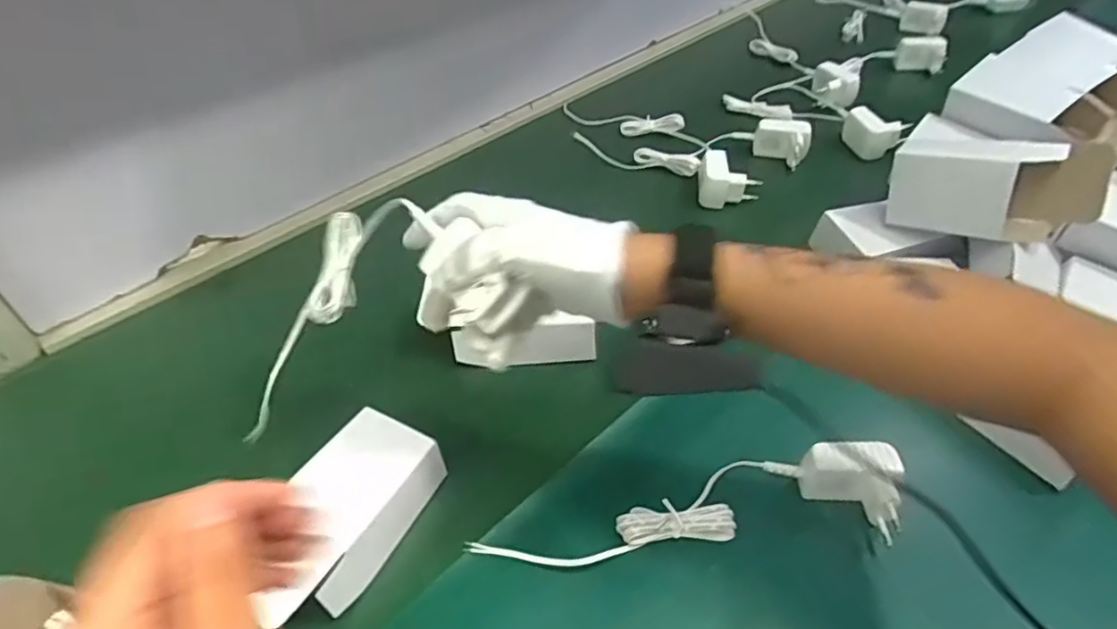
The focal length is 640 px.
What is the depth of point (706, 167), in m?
0.704
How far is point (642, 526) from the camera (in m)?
0.397
